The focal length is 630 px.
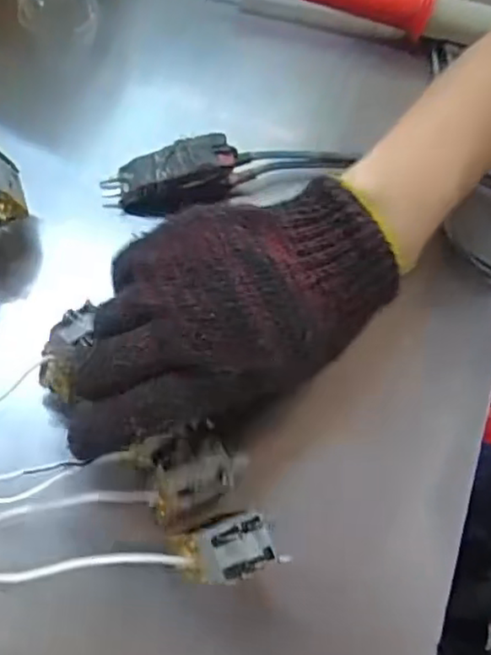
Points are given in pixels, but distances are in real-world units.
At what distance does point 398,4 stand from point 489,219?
0.629ft

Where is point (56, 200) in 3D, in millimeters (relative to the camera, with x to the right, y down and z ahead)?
(-170, -114, 544)

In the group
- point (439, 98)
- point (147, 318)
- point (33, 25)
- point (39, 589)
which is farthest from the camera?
point (33, 25)

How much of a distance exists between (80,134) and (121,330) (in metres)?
0.33

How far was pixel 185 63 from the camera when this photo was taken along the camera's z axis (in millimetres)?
532

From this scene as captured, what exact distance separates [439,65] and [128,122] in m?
0.26

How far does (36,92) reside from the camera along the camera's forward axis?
19.92 inches

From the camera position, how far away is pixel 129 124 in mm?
549

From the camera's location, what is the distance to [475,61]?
36.5 centimetres

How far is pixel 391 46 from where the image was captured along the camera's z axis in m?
0.52

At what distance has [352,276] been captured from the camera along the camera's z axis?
302 millimetres

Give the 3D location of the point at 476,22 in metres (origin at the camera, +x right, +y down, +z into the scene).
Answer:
(0.171, -0.234, 0.507)

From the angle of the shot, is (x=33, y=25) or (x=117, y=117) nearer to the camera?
(x=33, y=25)

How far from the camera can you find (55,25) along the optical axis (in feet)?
1.58

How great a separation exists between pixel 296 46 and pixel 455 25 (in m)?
0.12

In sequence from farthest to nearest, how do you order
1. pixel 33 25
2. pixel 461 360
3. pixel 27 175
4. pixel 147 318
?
pixel 27 175
pixel 33 25
pixel 461 360
pixel 147 318

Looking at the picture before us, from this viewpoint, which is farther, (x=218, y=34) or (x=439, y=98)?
(x=218, y=34)

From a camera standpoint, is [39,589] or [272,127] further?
[272,127]

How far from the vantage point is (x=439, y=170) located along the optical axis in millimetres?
337

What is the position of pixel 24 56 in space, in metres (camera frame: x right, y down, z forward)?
(-0.180, -0.221, 0.488)

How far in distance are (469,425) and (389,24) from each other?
0.32m

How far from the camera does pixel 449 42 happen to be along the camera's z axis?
1.688 feet

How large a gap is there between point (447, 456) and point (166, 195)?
0.23m
